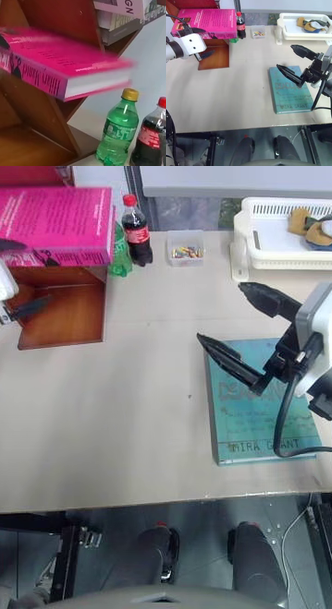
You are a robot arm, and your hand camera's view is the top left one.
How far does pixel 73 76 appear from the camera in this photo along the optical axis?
35.8 cm

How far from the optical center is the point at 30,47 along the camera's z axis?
0.44 m

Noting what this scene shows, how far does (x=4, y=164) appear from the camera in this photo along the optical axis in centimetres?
49.2

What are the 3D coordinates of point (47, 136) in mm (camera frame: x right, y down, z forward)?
(-75, 115, 626)

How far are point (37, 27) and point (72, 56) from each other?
7.04 inches

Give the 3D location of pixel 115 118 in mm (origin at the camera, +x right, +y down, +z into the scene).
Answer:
(59, 67, 584)

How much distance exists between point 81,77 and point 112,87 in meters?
0.08

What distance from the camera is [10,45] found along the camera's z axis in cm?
41.7

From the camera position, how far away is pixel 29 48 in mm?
424

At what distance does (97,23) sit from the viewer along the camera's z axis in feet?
1.64

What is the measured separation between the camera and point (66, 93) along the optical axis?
35.8 centimetres

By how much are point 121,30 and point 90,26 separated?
0.07 m

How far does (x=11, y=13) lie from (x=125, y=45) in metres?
0.23

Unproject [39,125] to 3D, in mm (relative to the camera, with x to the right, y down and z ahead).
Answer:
(-90, 87, 605)

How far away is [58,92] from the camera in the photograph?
36.1 cm

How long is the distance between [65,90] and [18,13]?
28.5cm

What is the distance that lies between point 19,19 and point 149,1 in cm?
26.4

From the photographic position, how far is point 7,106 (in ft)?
2.04
